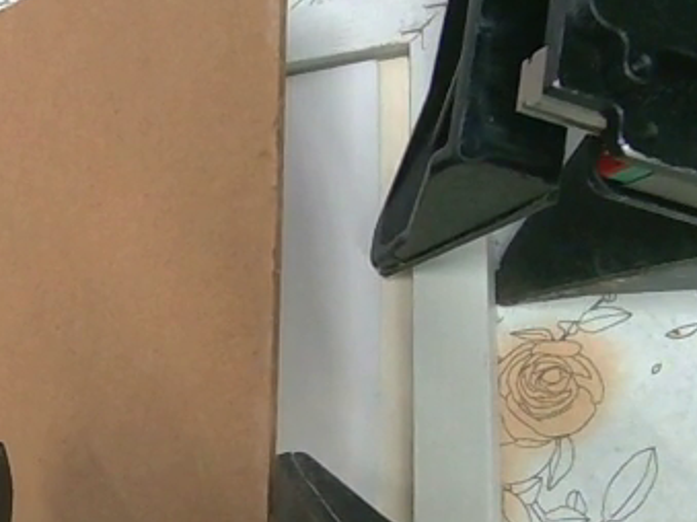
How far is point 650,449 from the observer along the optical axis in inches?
9.02

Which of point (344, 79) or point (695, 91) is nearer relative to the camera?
point (695, 91)

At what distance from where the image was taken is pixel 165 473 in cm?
19.0

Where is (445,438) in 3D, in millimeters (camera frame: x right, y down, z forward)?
(24, 46, 235)

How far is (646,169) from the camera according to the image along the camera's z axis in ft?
0.52

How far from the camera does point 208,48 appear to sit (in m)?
0.22

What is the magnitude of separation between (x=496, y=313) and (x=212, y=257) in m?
0.09

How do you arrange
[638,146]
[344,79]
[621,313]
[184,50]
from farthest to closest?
[344,79], [621,313], [184,50], [638,146]

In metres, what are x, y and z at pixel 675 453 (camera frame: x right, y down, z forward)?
(0.076, 0.047, 0.228)

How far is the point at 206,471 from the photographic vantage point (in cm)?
18.7

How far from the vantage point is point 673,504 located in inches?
8.82

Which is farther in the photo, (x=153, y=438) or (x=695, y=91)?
(x=153, y=438)

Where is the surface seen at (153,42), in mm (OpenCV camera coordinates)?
(-50, -56, 225)

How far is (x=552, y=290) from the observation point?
228mm

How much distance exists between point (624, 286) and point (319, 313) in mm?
79

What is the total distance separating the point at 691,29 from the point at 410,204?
7.7 cm

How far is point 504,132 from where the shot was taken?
6.46 inches

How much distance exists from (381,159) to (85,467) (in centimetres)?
12.3

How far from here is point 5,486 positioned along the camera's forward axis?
0.13 meters

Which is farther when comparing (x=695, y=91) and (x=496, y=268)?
(x=496, y=268)

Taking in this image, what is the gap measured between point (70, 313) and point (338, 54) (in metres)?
0.12

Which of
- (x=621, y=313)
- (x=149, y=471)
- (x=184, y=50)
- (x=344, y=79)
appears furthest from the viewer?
(x=344, y=79)

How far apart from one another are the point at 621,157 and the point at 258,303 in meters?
0.08
